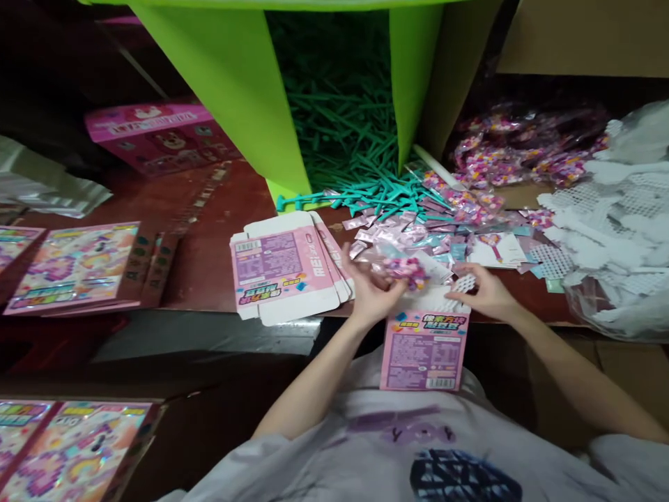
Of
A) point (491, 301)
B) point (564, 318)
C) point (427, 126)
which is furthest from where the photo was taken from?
point (427, 126)

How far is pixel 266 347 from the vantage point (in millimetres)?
1072

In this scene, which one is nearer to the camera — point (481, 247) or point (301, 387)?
point (301, 387)

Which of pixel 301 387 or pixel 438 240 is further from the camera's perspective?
pixel 438 240

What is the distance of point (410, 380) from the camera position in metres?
0.34

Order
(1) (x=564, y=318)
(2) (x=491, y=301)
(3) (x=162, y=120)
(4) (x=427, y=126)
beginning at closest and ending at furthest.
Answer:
1. (2) (x=491, y=301)
2. (1) (x=564, y=318)
3. (4) (x=427, y=126)
4. (3) (x=162, y=120)

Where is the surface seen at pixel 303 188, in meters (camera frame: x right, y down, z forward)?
(-0.061, -0.179, 0.511)

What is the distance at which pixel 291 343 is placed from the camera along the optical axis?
1.06m

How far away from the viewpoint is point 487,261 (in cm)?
37.3

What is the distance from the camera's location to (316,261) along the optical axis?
0.45 meters

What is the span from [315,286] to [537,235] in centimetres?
49.9

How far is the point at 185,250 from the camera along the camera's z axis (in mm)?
544

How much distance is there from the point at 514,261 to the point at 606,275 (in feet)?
0.60

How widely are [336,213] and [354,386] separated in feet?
1.47

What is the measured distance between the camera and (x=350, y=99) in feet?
1.63

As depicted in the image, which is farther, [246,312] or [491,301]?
[246,312]

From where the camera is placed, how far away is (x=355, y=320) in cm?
29.7

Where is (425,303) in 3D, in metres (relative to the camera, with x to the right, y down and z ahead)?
(0.157, 0.121, 0.361)

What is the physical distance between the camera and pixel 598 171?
0.33 meters

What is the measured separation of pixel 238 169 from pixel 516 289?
754 mm

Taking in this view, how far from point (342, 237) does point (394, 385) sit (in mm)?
363

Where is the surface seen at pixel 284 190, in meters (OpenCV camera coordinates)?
(-0.109, -0.186, 0.558)

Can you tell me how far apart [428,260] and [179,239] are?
516 millimetres
